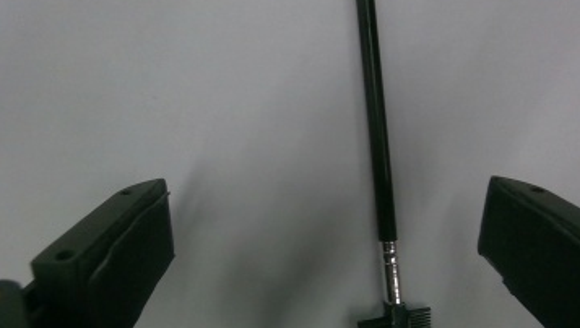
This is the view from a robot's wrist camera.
the thin brush located at x=377, y=138 depth from viewpoint	4.4 inches
camera depth of the point at x=340, y=312	4.5 inches
estimated depth of the point at x=103, y=155	4.4 inches
farthest of the point at x=488, y=207 and the point at x=173, y=182	the point at x=173, y=182
measured depth of the point at x=421, y=20	4.5 inches
more distant: the point at x=506, y=273 or the point at x=78, y=26	the point at x=78, y=26
the thin brush located at x=377, y=138 ↔ the point at x=173, y=182 distance	2.6 inches
